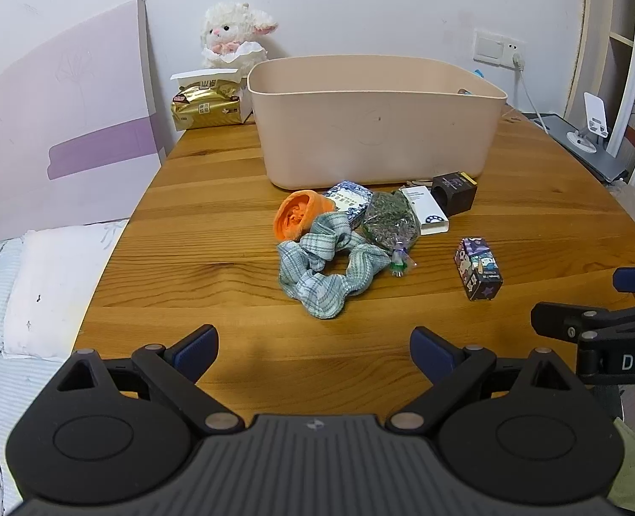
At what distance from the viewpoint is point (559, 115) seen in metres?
0.72

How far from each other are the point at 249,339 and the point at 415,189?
8.96 inches

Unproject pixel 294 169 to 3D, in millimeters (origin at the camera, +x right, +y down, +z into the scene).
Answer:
(-24, -91, 319)

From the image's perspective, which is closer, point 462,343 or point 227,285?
point 462,343

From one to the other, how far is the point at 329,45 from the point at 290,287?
2.060ft

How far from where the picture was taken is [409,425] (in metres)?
0.06

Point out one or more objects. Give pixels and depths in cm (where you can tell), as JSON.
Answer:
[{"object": "blue-and-white packet", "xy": [349, 199], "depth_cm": 30.1}, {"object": "gold tissue pack", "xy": [207, 104], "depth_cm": 48.1}, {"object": "plaid cloth", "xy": [329, 269]}, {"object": "plush lamb", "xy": [234, 33], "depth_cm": 48.4}, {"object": "beige bin", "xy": [374, 118], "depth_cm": 27.6}]

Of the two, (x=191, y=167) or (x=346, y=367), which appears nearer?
(x=346, y=367)

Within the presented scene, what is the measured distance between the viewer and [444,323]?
0.23 meters

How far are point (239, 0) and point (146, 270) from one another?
620mm

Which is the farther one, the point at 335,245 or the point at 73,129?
the point at 73,129

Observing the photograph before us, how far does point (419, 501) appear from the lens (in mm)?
38

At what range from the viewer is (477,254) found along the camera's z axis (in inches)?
9.62

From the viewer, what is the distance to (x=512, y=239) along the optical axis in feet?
0.95

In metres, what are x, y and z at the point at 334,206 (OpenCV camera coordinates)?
(0.015, -0.045, 0.275)

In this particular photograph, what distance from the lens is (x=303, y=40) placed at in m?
0.59

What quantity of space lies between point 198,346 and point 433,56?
0.81m

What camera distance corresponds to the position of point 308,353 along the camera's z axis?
0.22 m
